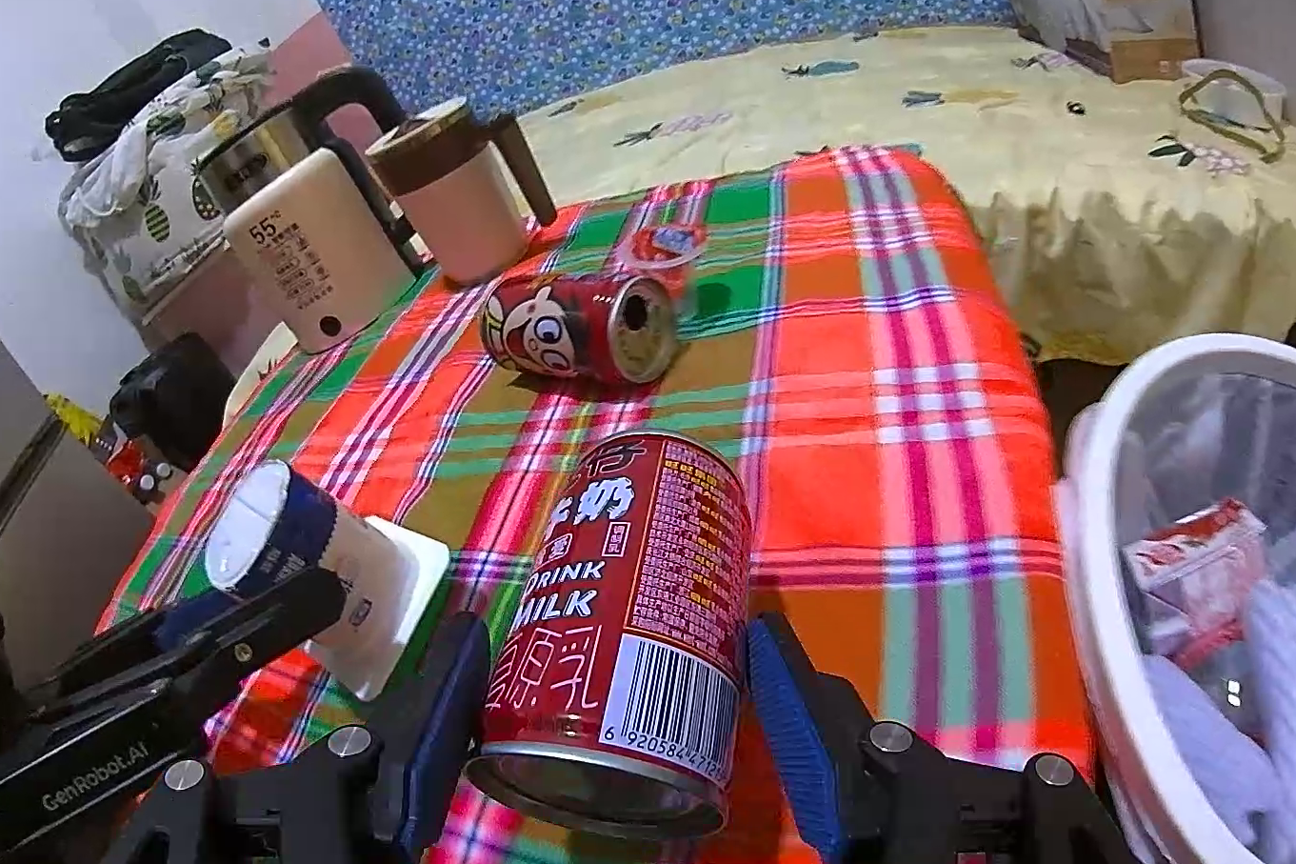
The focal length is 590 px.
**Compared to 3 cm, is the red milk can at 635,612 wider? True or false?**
true

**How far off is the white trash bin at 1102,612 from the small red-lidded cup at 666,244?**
24.1 cm

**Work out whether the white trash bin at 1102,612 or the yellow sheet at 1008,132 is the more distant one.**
the yellow sheet

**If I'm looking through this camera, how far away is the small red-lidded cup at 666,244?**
26.9 cm

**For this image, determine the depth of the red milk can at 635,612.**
10.5 cm

